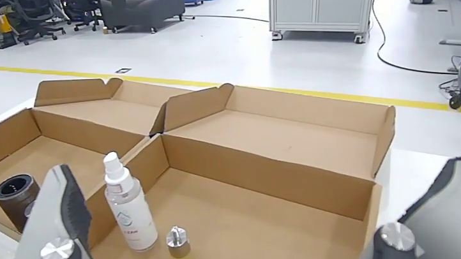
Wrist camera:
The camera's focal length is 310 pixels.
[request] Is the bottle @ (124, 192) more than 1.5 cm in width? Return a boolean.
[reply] True
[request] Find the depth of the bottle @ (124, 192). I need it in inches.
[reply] 12.9 in
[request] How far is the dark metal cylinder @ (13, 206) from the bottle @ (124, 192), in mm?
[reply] 136 mm
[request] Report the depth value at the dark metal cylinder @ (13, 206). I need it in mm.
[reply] 343 mm
